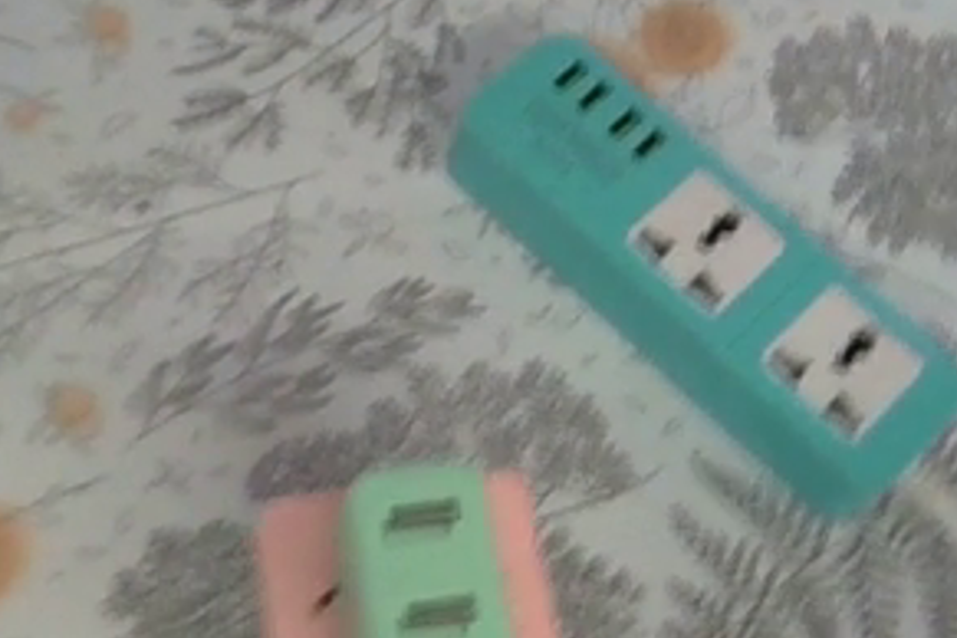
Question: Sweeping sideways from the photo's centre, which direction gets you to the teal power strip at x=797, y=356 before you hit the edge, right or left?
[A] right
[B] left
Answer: A

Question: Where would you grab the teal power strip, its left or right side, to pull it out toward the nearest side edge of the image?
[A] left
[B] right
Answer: B

